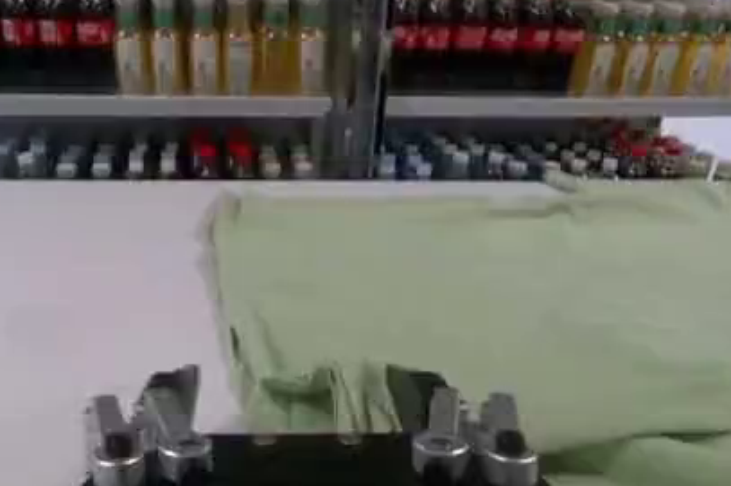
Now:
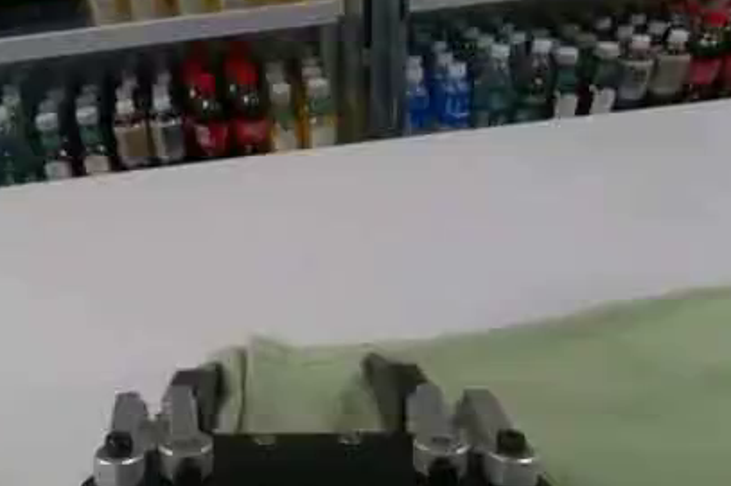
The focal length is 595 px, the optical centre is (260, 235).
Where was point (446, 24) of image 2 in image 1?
[419, 134]
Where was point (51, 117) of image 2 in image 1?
[70, 167]
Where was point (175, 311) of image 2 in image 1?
[186, 253]
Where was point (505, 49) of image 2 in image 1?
[466, 157]
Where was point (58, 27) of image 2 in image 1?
[90, 92]
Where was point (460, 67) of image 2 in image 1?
[427, 167]
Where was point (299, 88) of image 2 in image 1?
[287, 169]
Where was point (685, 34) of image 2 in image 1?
[615, 163]
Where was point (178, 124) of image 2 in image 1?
hidden
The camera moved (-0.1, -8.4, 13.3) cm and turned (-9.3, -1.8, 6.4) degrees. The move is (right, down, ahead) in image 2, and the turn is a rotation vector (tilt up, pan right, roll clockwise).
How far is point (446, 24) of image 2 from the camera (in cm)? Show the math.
Same point in image 1: (419, 134)
Lens distortion: small
Corrected for the turn = (419, 134) rotated by (9.3, 1.8, -6.4) degrees = (428, 10)
Shift in x = 428 - 446 = -18 px
Pixels from centre = 428 - 260 = 168 px
Depth = (focal length · move right - pixels from centre · move ahead) / shift = (595 · (-0.1) - 168 · 13.3) / (-18) = (-59.5 - 2234.4) / (-18) = -2293.9 / (-18) = 127.4 cm
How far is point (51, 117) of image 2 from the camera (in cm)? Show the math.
Same point in image 1: (70, 167)
Lens distortion: small
Corrected for the turn = (70, 167) rotated by (9.3, 1.8, -6.4) degrees = (73, 89)
Shift in y = 89 - 117 = -28 px
Pixels from centre = 89 - 235 = -146 px
Depth = (focal length · move down - pixels from centre · move ahead) / shift = (595 · (-8.4) - (-146) · 13.3) / (-28) = (-4998 - (-1941.8)) / (-28) = -3056.2 / (-28) = 109.1 cm
